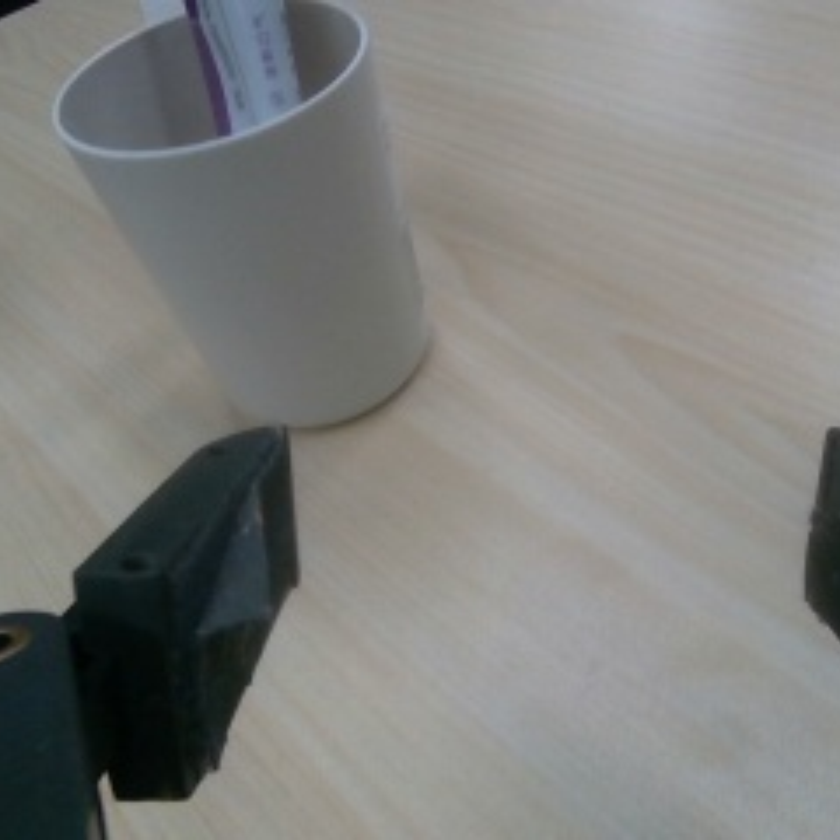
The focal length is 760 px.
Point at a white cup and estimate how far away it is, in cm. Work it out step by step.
Position in the image: (257, 218)
Opposite edges: (133, 246), (397, 191)
Apparent span = sqrt((397 - 133)^2 + (246 - 191)^2) = 270 px
True span ≈ 6.6 cm
Distance = focal length * true span / apparent span = 760 * 6.6 / 270 = 18.6 cm
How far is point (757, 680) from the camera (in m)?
0.166
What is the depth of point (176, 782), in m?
0.069
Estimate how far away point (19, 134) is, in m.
0.395
